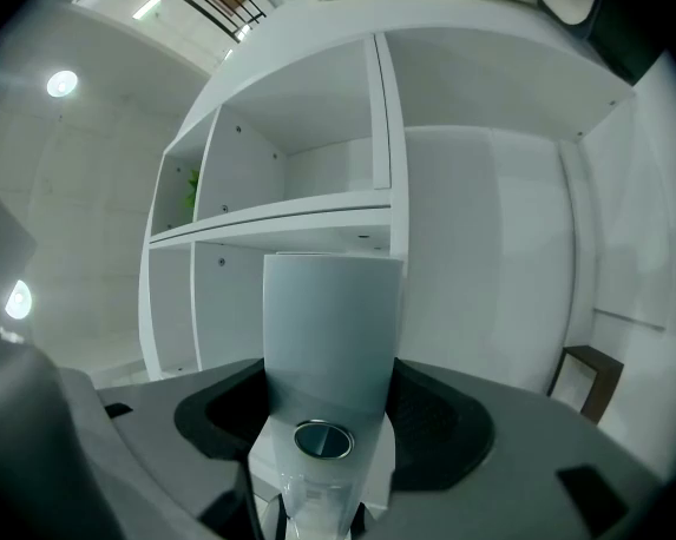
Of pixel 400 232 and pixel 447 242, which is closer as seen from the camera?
pixel 400 232

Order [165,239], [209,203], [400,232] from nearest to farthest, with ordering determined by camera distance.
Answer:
[400,232]
[209,203]
[165,239]

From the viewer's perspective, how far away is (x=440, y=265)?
0.353m

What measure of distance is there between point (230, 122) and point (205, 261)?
0.978 feet

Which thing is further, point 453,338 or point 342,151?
point 342,151

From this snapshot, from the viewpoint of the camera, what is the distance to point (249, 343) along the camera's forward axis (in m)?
0.372

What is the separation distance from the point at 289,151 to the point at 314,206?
1.341 feet

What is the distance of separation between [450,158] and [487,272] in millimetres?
266

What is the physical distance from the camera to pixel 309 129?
1.186 ft

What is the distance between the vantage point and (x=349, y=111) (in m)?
0.306

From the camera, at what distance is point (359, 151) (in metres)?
0.401

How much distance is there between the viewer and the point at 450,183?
1.114 feet

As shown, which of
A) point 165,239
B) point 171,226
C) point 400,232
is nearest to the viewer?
point 400,232

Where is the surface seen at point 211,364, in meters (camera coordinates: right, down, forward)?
(-0.246, 0.187, 0.276)

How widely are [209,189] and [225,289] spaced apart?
0.195 metres

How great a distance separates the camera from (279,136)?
37.7 centimetres

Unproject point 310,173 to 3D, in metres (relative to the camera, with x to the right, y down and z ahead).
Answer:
(-0.072, -0.263, 0.449)

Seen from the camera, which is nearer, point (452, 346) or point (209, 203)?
point (209, 203)

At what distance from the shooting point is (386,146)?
0.473 ft

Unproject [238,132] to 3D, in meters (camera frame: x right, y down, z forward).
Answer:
(-0.211, -0.302, 0.299)

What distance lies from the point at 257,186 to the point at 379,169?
34.0cm

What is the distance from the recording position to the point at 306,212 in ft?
0.583

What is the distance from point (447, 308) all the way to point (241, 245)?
45.0 centimetres
